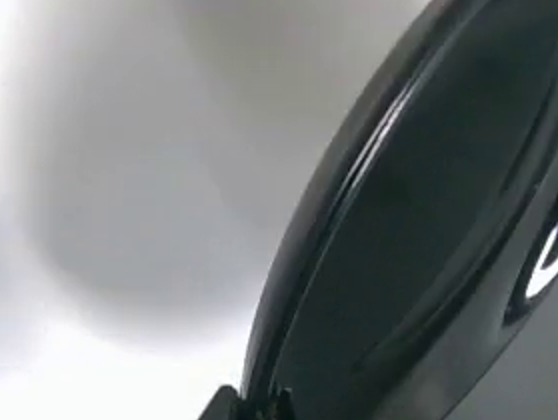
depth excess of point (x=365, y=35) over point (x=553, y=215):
0.062 m
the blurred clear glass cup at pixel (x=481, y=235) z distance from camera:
no blurred clear glass cup visible
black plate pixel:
(x=485, y=203)
